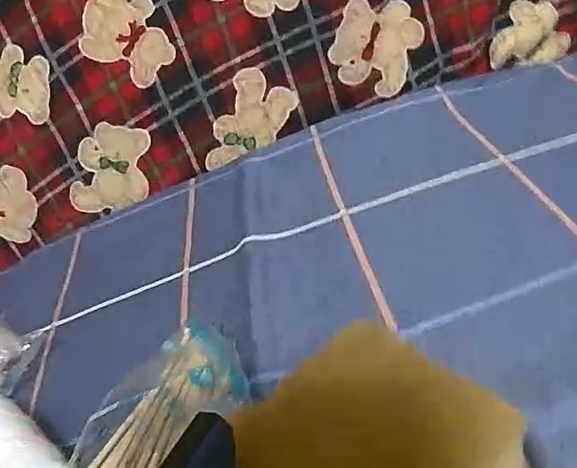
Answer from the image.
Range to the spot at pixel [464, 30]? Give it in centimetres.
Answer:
34.2 cm
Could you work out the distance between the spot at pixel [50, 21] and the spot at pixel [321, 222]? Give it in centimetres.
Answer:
22.4 cm
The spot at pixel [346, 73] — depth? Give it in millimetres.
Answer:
350 mm
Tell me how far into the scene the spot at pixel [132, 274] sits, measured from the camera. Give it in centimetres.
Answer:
29.8 cm
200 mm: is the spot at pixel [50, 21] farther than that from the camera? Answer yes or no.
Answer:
yes
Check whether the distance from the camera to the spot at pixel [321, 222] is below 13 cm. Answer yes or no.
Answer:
no
